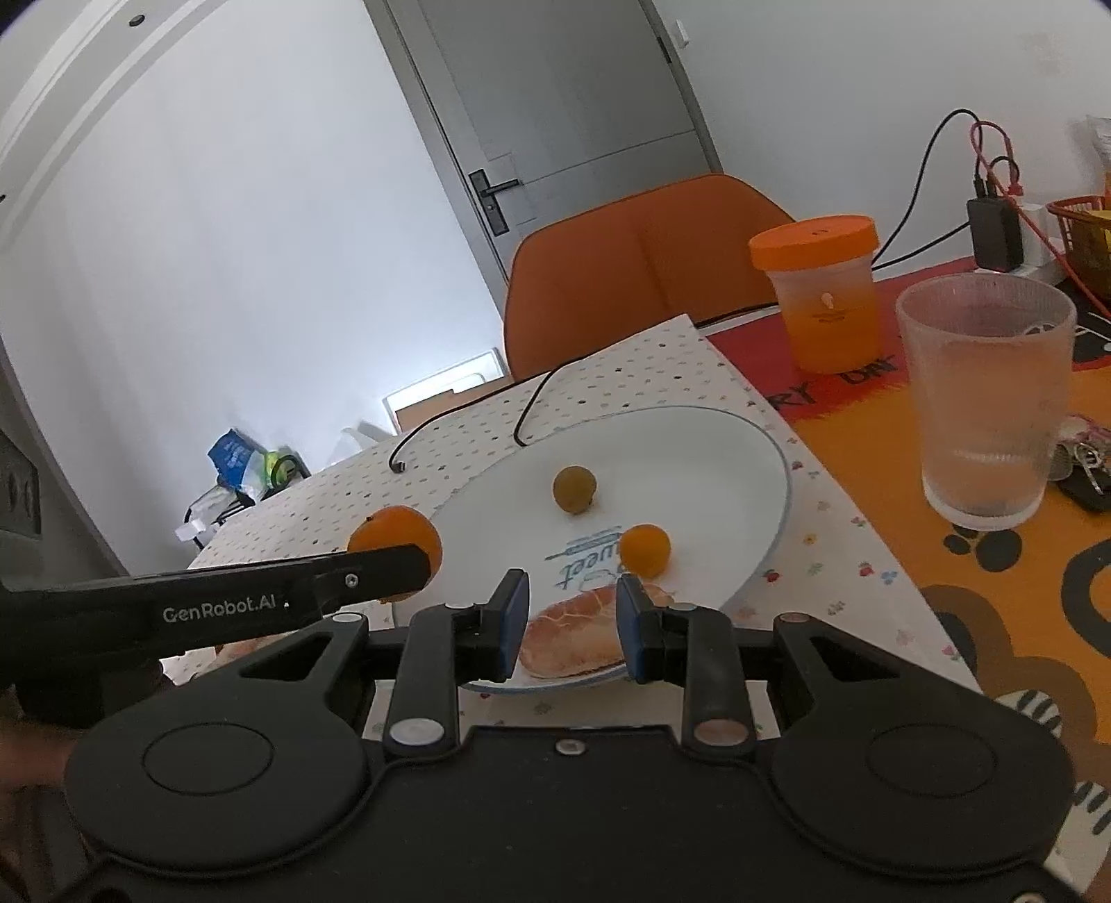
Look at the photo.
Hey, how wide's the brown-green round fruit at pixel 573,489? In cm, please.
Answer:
2.6 cm
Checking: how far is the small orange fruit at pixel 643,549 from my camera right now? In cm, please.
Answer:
23.7 cm
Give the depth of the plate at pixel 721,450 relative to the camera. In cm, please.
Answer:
27.3 cm
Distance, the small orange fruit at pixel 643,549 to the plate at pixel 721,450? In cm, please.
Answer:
7.5 cm
